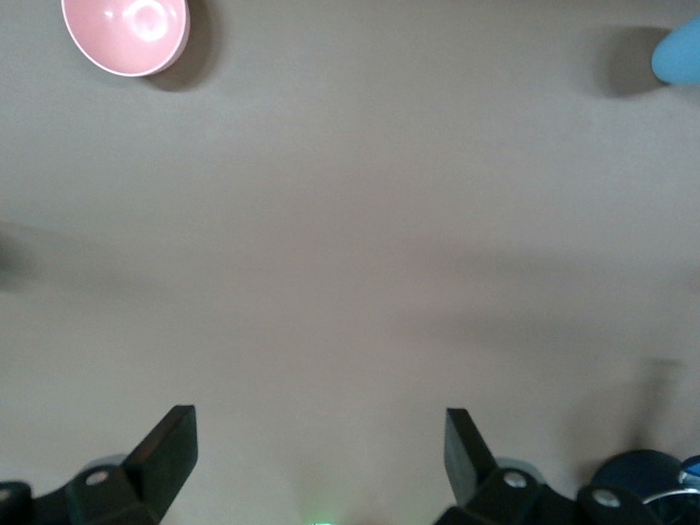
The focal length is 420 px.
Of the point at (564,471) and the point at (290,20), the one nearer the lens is the point at (290,20).
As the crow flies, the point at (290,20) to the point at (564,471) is 0.745 meters.
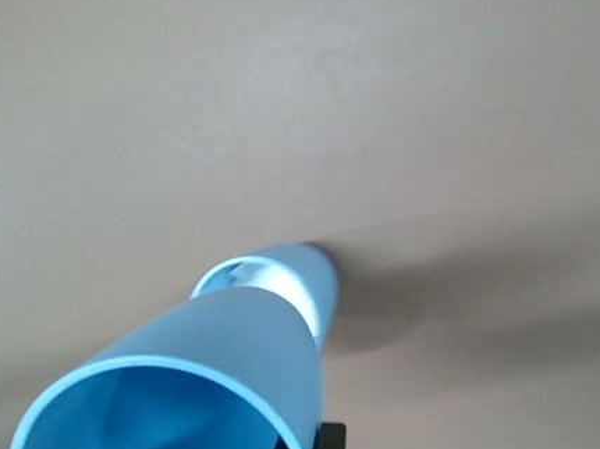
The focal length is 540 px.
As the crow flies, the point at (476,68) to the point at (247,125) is 0.165 meters.
